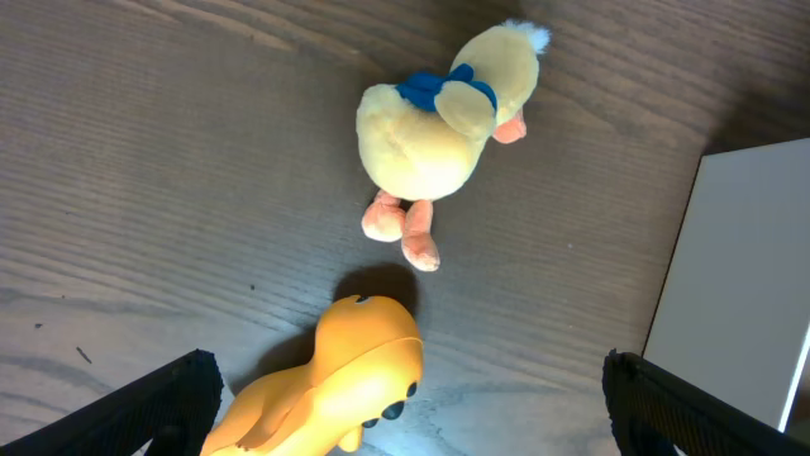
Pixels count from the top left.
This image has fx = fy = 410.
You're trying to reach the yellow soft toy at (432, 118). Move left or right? right
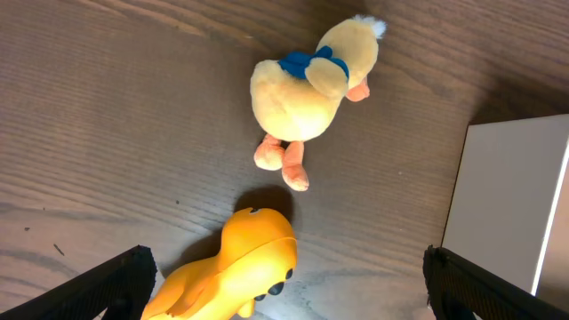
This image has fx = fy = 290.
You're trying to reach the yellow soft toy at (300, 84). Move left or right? right
